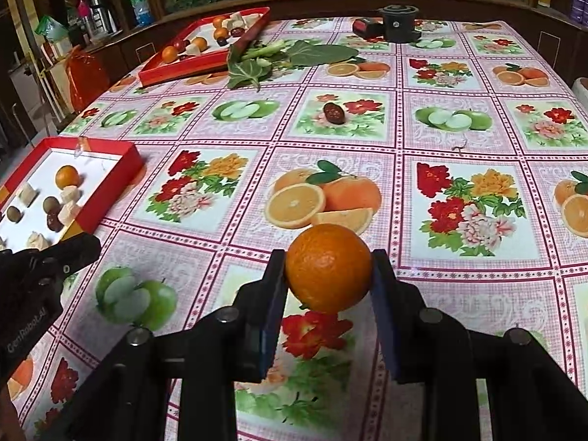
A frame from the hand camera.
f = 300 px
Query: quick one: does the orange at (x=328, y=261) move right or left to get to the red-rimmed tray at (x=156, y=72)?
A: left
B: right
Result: A
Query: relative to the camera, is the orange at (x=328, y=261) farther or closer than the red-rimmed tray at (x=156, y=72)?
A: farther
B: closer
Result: B
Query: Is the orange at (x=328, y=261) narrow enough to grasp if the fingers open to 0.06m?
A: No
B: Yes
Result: B
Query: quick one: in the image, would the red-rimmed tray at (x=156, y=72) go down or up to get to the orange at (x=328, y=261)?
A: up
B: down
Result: B
